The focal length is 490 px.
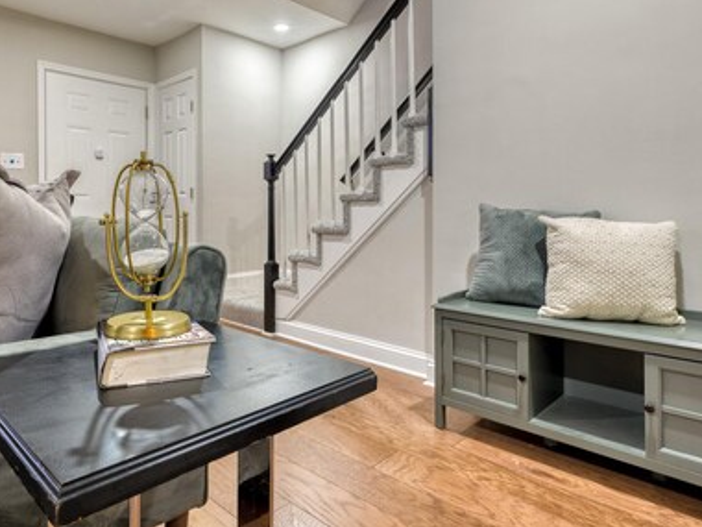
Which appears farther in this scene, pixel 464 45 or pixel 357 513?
pixel 464 45

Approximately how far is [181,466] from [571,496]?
1.46 metres

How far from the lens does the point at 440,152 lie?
2407 millimetres

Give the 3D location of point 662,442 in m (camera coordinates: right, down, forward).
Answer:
(0.91, 0.52, 1.66)

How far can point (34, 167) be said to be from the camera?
358 cm

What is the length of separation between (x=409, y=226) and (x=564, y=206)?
2.74 ft

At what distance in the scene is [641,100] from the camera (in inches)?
76.1

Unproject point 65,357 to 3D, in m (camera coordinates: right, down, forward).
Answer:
(-0.55, 0.18, 0.89)

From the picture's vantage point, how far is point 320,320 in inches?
125

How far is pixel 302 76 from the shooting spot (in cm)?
440

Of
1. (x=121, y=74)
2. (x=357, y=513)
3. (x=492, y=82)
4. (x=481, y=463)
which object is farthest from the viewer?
(x=121, y=74)

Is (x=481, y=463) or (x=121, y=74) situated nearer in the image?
(x=481, y=463)

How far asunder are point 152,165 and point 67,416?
0.48m

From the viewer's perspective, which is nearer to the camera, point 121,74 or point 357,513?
point 357,513

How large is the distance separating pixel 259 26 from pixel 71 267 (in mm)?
3454

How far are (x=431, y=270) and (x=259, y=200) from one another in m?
2.18

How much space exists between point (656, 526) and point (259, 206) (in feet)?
11.4

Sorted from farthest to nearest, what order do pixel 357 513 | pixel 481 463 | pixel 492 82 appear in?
pixel 492 82 > pixel 481 463 > pixel 357 513

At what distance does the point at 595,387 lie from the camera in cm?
210

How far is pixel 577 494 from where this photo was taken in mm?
1703

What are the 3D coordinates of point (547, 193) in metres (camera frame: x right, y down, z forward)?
(0.79, -0.30, 2.14)

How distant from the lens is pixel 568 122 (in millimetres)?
2081

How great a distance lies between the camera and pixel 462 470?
1.81m
